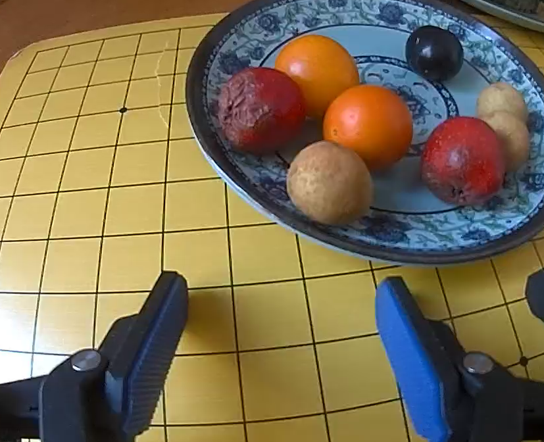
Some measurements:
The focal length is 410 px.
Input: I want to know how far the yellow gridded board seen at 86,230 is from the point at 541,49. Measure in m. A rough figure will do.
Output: 0.29 metres
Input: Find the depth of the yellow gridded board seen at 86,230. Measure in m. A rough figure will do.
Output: 0.14 metres
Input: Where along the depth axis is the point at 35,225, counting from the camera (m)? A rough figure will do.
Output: 0.14 metres
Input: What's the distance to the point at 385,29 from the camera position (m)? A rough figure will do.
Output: 0.20 metres
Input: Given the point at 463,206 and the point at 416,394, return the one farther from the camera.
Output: The point at 463,206
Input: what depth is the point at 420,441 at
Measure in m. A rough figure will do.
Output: 0.10 metres
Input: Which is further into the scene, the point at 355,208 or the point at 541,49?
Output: The point at 541,49
